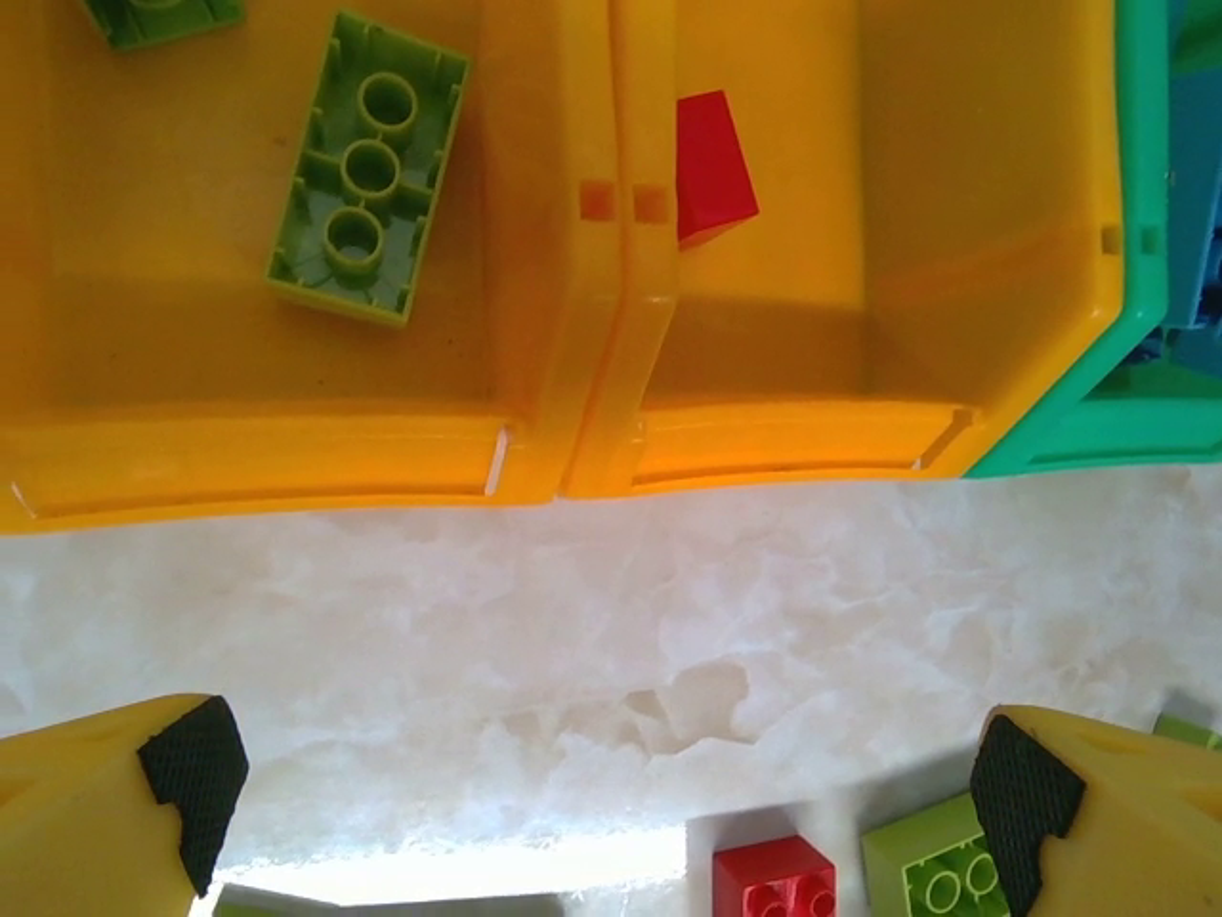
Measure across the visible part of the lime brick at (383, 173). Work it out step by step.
True span ≈ 3.1 cm
Edge pixels: (301, 152), (439, 188)
Apparent span = sqrt((439 - 301)^2 + (188 - 152)^2) = 143 px
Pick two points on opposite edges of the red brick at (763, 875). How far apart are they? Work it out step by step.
True span ≈ 3.6 cm
Edge pixels: (713, 875), (835, 875)
Apparent span = 835 - 713 = 122 px
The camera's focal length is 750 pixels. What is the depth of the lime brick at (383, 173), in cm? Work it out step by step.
Depth = focal length * true span / apparent span = 750 * 3.1 / 143 = 16.3 cm
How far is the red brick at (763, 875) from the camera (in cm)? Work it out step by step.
Depth = focal length * true span / apparent span = 750 * 3.6 / 122 = 22.1 cm
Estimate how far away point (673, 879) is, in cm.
22.6
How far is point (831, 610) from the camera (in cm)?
24.1
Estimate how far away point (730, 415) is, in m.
0.176
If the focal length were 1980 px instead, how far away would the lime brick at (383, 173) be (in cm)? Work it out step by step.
Depth = focal length * true span / apparent span = 1980 * 3.1 / 143 = 42.9 cm
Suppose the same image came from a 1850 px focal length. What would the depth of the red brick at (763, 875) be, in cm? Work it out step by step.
Depth = focal length * true span / apparent span = 1850 * 3.6 / 122 = 54.6 cm
